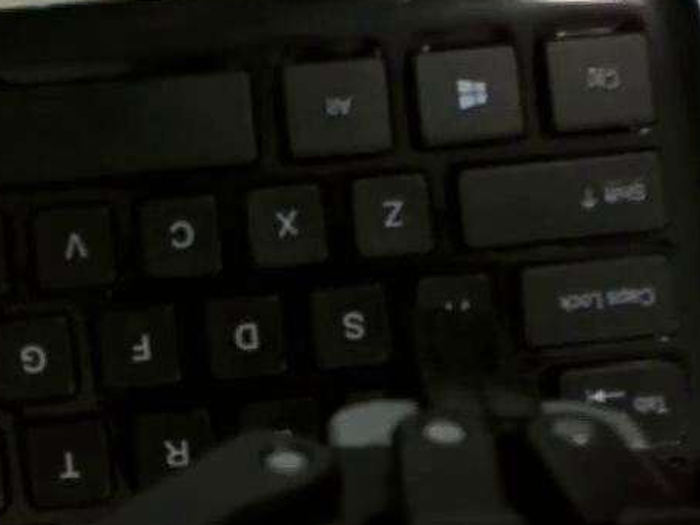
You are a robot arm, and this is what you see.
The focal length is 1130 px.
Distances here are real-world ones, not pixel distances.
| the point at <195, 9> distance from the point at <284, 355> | 0.064 m |
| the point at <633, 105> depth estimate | 0.208 m |
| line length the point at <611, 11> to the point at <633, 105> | 0.018 m |
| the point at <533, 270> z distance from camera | 0.205 m |
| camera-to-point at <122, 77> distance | 0.199 m |
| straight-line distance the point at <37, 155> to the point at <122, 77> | 0.021 m |
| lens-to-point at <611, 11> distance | 0.210 m |
